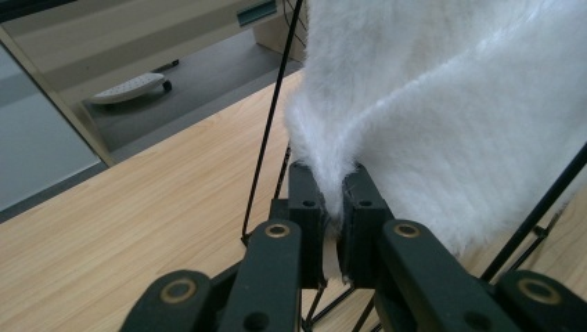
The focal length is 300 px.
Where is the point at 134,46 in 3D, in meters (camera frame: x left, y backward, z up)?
(0.614, -1.154, 0.464)

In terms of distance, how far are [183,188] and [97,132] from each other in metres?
1.424

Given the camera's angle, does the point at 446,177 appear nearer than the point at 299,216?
No

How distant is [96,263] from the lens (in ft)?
0.900

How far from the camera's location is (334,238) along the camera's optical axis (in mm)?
90

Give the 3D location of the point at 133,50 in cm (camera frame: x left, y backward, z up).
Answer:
(62.1, -115.6, 44.9)

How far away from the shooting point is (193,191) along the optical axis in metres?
0.322

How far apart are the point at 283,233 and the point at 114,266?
0.875 ft

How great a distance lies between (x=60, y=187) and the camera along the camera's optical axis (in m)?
1.203

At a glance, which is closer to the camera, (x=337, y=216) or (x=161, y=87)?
(x=337, y=216)

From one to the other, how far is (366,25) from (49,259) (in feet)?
1.136

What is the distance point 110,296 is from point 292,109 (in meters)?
0.246

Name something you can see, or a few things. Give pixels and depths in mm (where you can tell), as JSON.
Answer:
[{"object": "white fur", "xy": [442, 118], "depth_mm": 110}, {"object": "stand", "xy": [265, 141]}]

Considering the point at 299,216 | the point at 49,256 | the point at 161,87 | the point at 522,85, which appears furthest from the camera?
the point at 161,87

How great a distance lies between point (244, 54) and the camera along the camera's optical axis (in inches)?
76.68

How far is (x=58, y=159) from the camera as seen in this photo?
1154mm

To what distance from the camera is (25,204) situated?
1153 millimetres

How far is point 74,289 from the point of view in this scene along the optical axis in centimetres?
25.9
